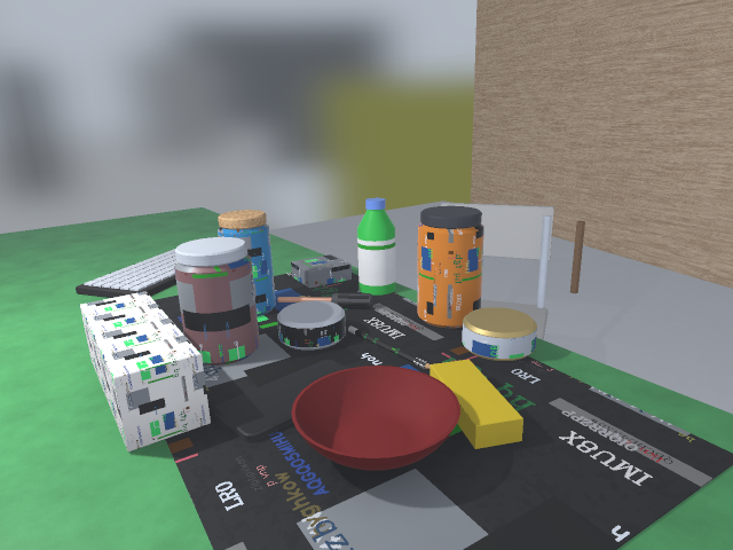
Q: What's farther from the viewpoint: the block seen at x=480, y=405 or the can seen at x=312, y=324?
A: The can
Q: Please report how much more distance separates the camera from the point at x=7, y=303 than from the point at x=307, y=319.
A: 194 millimeters
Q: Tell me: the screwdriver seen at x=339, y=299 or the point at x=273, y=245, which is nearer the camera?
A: The screwdriver seen at x=339, y=299
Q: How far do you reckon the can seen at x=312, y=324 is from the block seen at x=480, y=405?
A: 235 millimeters
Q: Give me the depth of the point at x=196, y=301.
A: 574 millimeters
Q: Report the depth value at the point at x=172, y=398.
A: 463 millimeters
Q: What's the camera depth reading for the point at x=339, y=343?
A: 651 millimeters
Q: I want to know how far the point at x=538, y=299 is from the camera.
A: 2019 millimeters
